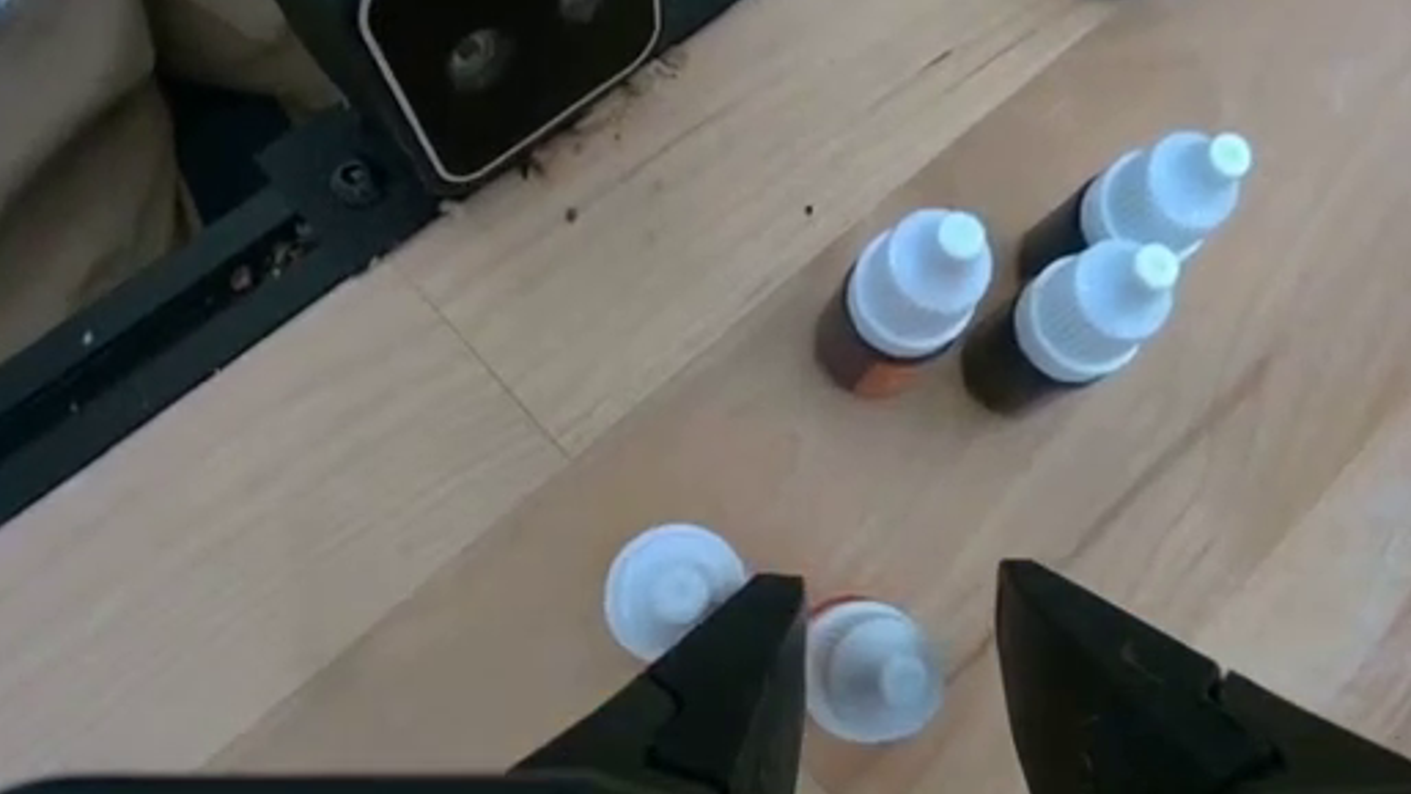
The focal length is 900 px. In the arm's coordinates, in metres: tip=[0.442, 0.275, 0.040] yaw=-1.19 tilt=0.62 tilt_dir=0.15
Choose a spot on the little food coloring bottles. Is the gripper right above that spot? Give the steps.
Little food coloring bottles: pixel (901, 292)
Spot straight below the gripper: (889, 598)
Gap right in the image ~ -0.001 m
Gap up in the image ~ 0.038 m
Image right, in the arm's axes = (cos(yaw), sin(yaw)) = (cos(-1.19), sin(-1.19)) = (0.372, -0.928)
Image up, in the arm's axes = (-sin(yaw), cos(yaw)) = (0.928, 0.372)
Move = gap right * image right + gap up * image up = -0.001 * (0.372, -0.928) + 0.038 * (0.928, 0.372) = (0.035, 0.015) m
Goal = tip + move = (0.442, 0.275) + (0.035, 0.015) = (0.477, 0.290) m
Length of the move = sqrt(0.035**2 + 0.015**2) = 0.038 m
Lined up (within 0.02 m)? 0.038 >= 0.02, so no
